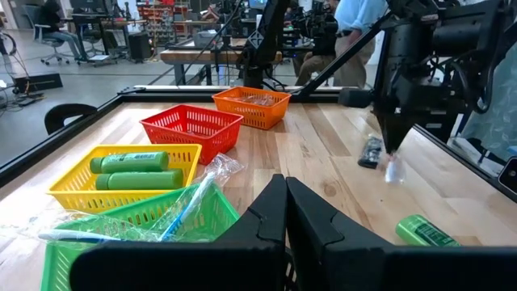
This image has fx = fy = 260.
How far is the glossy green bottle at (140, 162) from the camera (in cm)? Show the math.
Physical span ≈ 11.2 cm
Opposite edges: (89, 164), (168, 161)
Span in pixels = √((168 - 89)² + (164 - 161)²) = 79 px
Distance = focal length · physical span / span in pixels = 260 · 11.2 / 79 = 36.9 cm
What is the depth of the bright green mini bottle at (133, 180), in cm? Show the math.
Physical span ≈ 11.1 cm
Opposite edges: (95, 183), (182, 178)
Span in pixels = √((182 - 95)² + (183 - 178)²) = 87 px
Distance = focal length · physical span / span in pixels = 260 · 11.1 / 87 = 33.2 cm
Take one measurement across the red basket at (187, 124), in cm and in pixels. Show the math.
Physical span ≈ 17.2 cm
Opposite edges: (142, 124), (235, 142)
Span in pixels = √((235 - 142)² + (142 - 124)²) = 95 px
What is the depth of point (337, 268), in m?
0.05
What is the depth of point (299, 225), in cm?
7.7
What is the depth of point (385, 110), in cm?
42.2
